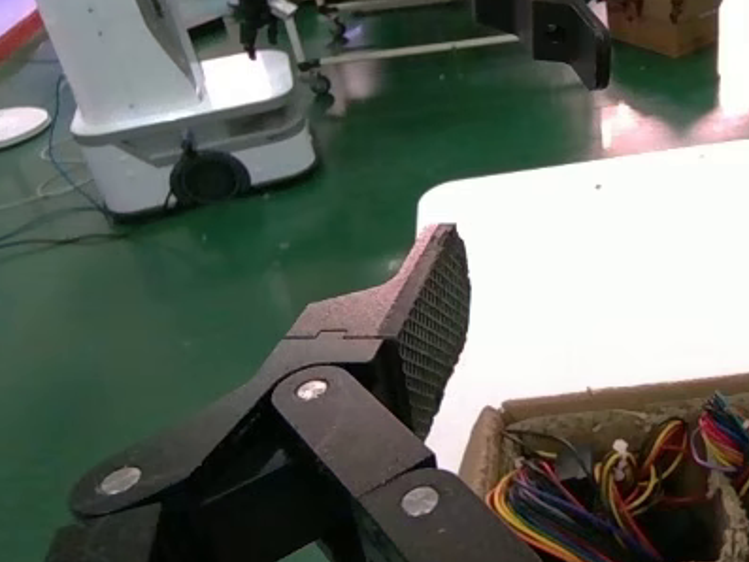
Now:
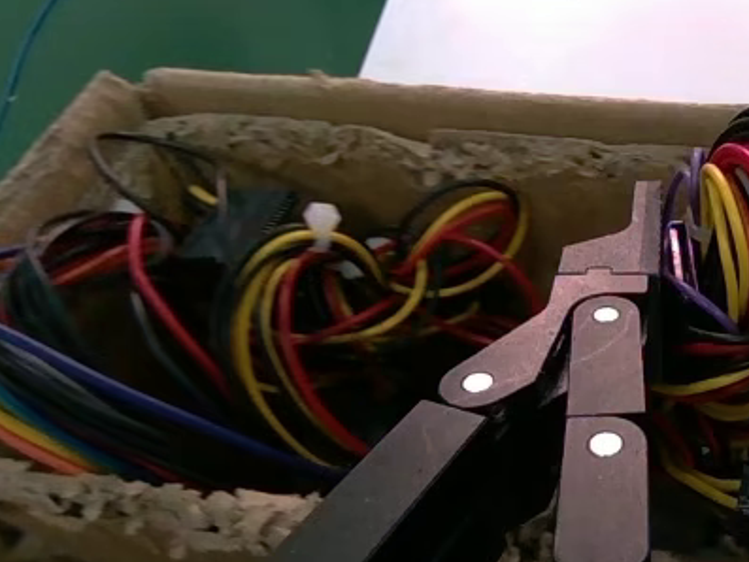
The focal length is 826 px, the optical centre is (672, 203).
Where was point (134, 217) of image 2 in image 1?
[537, 467]
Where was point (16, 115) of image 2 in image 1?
out of view
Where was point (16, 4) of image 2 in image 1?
out of view
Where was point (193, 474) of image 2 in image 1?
out of view
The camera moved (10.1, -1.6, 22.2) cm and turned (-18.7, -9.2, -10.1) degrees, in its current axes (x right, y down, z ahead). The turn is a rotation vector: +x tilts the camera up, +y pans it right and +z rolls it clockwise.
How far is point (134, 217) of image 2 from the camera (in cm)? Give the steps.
Match in image 1: (537, 467)
Lens distortion: small
With the camera's turn undone = (537, 467) rotated by (18.7, 9.2, 10.1) degrees = (656, 173)
Shift in x = 656 − 134 = 522 px
Pixels from centre = 656 − 672 = -16 px
Depth = (focal length × move right − pixels from centre × move ahead) / shift = (826 × 10.1 − (-16) × 22.2) / 522 = (8342.6 − (-355.2)) / 522 = 8697.8 / 522 = 16.7 cm
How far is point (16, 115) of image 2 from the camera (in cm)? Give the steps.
Match in image 1: out of view, so can't triangulate
Estimated depth ≈ 161.4 cm
